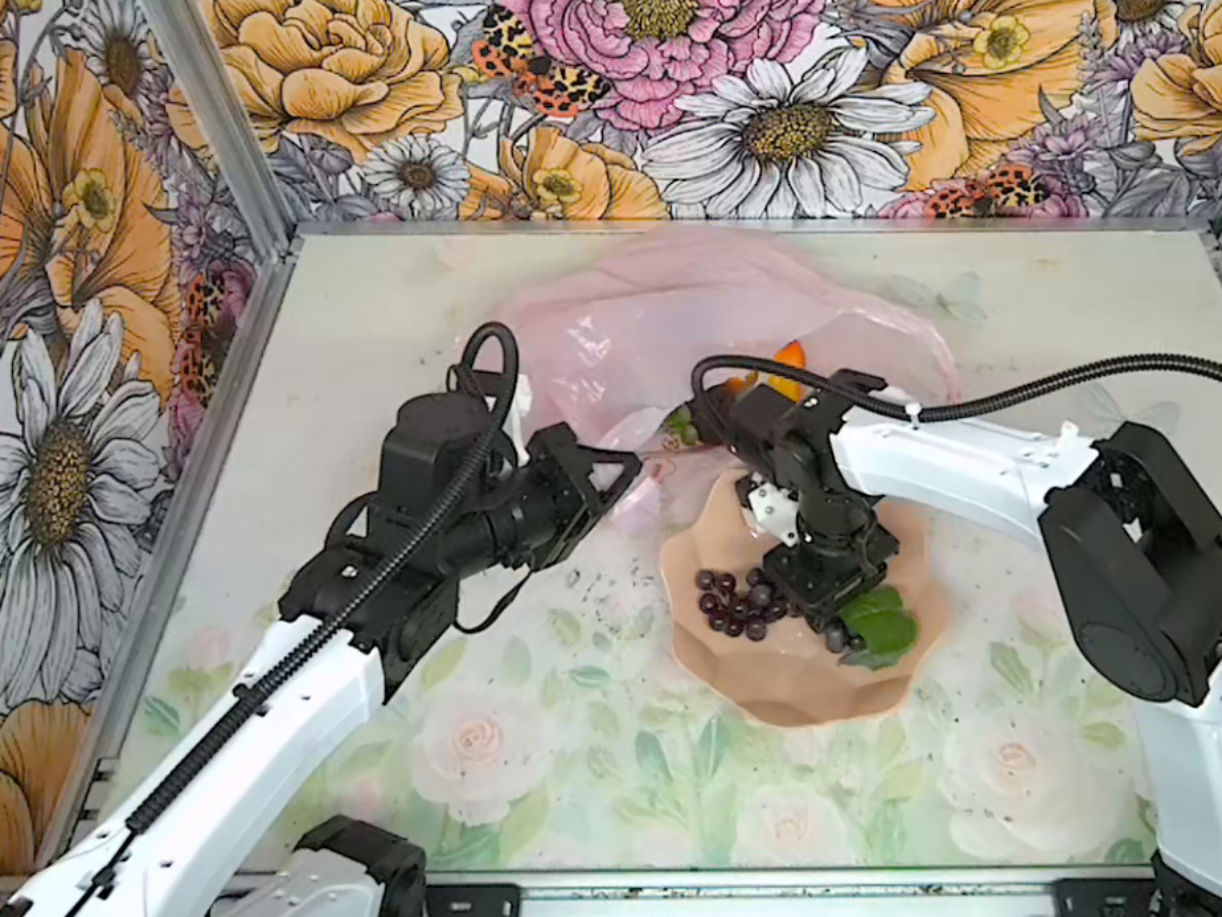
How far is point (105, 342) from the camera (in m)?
0.94
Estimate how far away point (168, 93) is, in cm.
105.8
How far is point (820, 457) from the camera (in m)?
0.71
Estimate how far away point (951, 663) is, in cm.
89.3
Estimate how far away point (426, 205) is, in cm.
126.8
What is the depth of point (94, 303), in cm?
92.2
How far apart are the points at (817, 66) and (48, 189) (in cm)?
75.1
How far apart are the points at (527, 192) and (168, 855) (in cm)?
90.5
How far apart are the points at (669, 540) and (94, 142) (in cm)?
64.3
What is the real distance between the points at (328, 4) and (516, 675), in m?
0.70
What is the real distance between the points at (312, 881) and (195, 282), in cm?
70.1
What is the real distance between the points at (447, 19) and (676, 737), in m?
0.75
